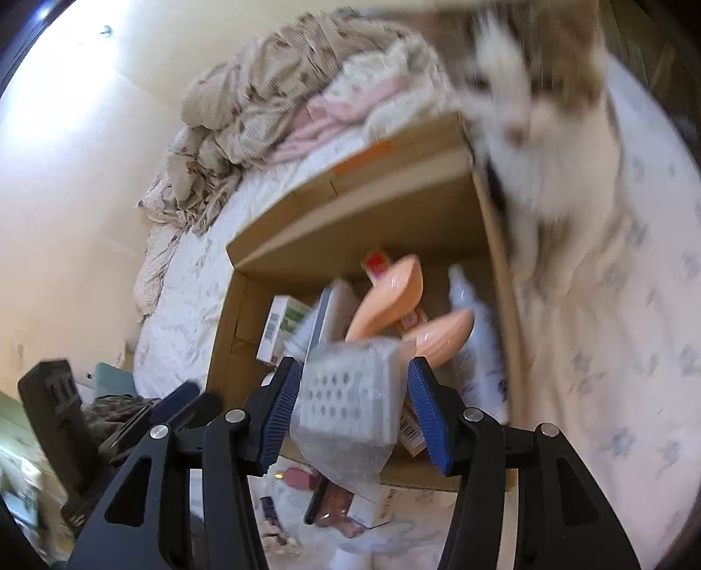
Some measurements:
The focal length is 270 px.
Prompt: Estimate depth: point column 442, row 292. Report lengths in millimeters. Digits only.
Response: 243

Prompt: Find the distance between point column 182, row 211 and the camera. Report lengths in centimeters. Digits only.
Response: 108.5

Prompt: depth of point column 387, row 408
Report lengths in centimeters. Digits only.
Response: 13.4

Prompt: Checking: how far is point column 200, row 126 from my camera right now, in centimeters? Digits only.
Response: 74.0

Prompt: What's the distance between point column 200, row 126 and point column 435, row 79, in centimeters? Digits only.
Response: 84.7

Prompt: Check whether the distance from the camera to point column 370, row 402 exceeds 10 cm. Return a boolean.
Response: True

